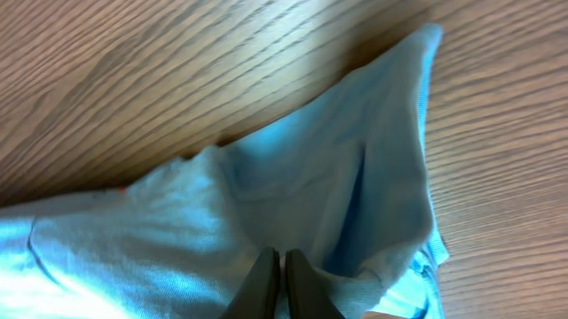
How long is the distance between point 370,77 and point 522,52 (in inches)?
3.67

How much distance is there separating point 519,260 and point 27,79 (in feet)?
1.491

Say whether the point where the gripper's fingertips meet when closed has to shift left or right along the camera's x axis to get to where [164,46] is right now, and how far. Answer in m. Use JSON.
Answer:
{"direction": "left", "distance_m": 0.086}

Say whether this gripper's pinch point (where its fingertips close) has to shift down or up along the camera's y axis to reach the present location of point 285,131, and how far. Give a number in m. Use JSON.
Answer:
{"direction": "up", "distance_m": 0.056}

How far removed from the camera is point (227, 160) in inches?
9.20

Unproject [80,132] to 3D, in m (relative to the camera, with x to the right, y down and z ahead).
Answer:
(-0.183, -0.024, 0.260)

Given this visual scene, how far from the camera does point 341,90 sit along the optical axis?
0.201 meters

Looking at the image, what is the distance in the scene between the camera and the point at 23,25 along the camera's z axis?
220 mm

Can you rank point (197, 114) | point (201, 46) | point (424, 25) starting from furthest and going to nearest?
point (197, 114)
point (201, 46)
point (424, 25)

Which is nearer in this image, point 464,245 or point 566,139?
point 566,139

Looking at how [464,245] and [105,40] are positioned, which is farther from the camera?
[464,245]

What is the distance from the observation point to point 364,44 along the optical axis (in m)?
0.190

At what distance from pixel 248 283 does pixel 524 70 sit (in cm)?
21.7

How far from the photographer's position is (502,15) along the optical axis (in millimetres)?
170

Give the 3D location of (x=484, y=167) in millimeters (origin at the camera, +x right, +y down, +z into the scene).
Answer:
(154, 7, 216)

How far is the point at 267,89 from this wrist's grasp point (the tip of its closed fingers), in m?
0.148

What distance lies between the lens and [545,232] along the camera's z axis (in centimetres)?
23.4

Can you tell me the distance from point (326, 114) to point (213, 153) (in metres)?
0.095

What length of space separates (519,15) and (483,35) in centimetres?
2.0

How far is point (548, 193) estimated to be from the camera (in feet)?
0.716

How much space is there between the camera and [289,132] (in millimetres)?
223

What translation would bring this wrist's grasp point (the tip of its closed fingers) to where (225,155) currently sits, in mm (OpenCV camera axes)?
(-45, -37, 141)

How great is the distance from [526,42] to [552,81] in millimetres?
33

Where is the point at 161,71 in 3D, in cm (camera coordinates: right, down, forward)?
(-9.2, -6.7, 22.0)

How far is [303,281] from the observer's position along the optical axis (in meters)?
0.069

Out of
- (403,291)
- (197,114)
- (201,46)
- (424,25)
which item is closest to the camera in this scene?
(424,25)

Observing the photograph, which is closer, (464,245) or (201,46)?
(201,46)
